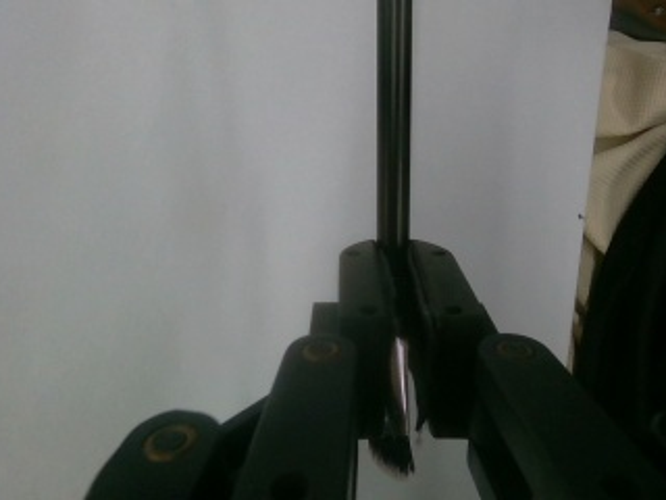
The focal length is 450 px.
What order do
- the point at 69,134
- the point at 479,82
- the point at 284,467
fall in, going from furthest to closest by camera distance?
the point at 479,82 > the point at 69,134 > the point at 284,467

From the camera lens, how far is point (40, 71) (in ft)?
0.546

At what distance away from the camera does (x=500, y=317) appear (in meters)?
0.180

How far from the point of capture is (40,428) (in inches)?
6.18

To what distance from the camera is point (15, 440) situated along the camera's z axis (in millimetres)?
156

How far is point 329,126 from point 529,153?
85 millimetres

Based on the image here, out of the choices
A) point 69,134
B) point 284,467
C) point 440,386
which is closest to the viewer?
point 284,467

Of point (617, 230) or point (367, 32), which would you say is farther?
point (617, 230)

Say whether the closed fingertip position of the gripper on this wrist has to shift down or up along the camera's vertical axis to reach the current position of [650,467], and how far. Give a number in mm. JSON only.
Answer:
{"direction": "down", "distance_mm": 16}

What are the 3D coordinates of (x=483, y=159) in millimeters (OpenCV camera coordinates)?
(63, -38, 185)

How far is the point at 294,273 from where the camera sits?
17.2 centimetres

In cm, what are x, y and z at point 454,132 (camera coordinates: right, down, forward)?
(5.0, -4.8, 18.4)

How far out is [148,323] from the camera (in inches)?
6.46

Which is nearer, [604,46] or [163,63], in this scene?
[163,63]

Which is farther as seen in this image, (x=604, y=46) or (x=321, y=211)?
(x=604, y=46)

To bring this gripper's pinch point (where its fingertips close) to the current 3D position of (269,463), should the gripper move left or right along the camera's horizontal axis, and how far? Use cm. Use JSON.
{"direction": "left", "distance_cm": 2.1}

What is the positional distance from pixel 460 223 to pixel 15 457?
180 millimetres

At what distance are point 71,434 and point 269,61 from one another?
153 mm

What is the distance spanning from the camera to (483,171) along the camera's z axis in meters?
0.184

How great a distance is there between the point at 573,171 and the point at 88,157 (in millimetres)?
193

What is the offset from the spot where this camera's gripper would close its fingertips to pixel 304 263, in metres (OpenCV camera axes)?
(-0.025, -0.002, 0.059)

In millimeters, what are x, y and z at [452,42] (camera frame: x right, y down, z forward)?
(50, -87, 187)

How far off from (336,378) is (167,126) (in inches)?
5.44

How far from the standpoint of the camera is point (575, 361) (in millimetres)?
267

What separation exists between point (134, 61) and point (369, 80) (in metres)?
0.090

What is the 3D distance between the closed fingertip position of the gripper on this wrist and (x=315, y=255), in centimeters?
6.4

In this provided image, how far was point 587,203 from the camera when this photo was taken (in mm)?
255
